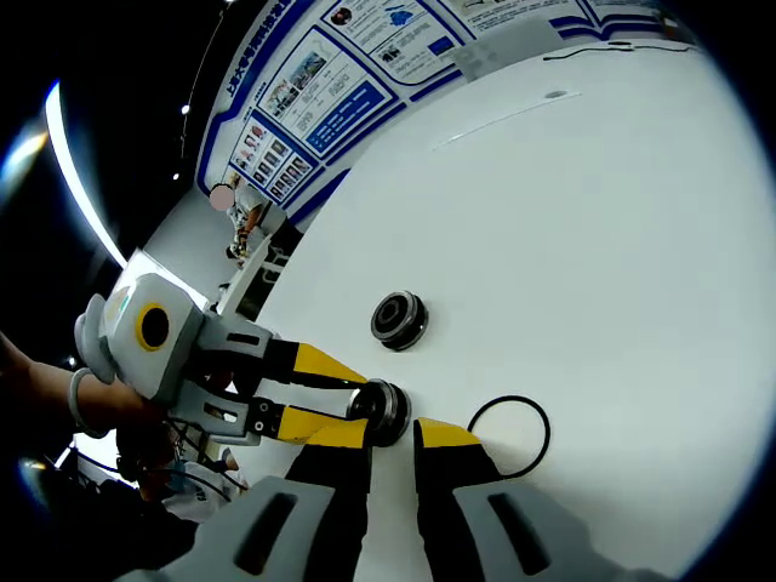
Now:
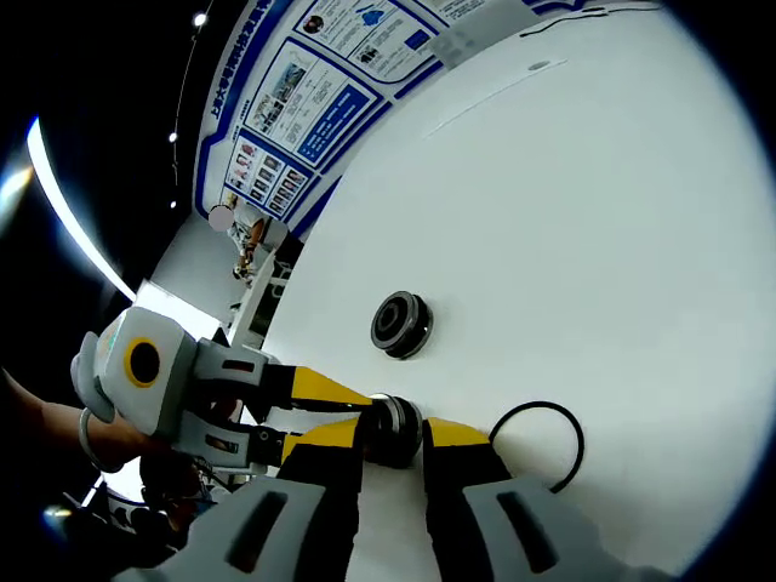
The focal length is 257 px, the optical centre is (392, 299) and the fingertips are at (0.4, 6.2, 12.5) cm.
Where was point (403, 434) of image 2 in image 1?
[393, 416]
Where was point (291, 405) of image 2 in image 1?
[289, 379]
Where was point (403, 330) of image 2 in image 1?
[401, 325]
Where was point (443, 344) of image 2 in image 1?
[436, 340]
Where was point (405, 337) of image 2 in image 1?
[403, 332]
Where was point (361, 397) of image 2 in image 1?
[358, 375]
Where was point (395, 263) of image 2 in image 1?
[397, 264]
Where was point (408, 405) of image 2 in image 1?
[400, 392]
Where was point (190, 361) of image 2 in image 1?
[196, 331]
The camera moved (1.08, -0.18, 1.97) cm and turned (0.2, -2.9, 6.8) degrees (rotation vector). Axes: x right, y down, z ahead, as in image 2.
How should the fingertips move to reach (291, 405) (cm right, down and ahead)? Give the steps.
Match in image 1: (289, 379)
Lens distortion: too large to triangulate
Depth by eye ≈ 13.7 cm
Right of the camera ≈ -6.1 cm
Down from the camera ≈ 6.4 cm
From the fingertips = (right, down, depth) - fingertips = (-6.1, 6.4, 13.7) - (0.4, 6.2, 12.5) = (-6.5, 0.2, 1.2) cm
Would the fingertips close on that exact spot? no
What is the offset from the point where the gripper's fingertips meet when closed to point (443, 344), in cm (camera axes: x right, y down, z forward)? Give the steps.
Match in image 1: (436, 340)
Lens distortion: small
Corrected for the turn = (436, 340) rotated by (-0.2, 2.9, -6.8) degrees = (454, 335)
Shift in x = 454 - 443 = 11 px
Pixels from centre = 454 - 392 = 62 px
Depth = (focal length · move right - pixels from centre · move ahead) / shift = (257 · 1.08 - 62 · 1.97) / 11 = (277.56 - 122.14) / 11 = 155.42 / 11 = 14.1 cm
Right of the camera = (x - centre x) · depth / focal length = (443 - 392) · 14.1 / 257 = 2.8 cm
Down from the camera = (y - centre y) · depth / focal length = (344 - 299) · 14.1 / 257 = 2.5 cm
From the fingertips = (right, down, depth) - fingertips = (2.8, 2.5, 14.1) - (0.4, 6.2, 12.5) = (2.4, -3.7, 1.6) cm
Would the fingertips close on that exact spot? no
